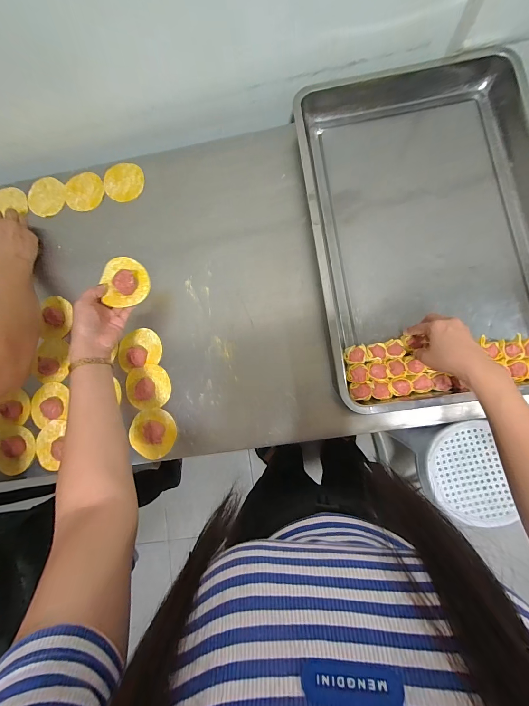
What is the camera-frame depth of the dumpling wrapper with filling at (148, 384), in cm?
53.2
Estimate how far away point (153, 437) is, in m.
0.513
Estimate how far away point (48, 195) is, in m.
0.603
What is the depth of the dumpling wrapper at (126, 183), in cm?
60.1
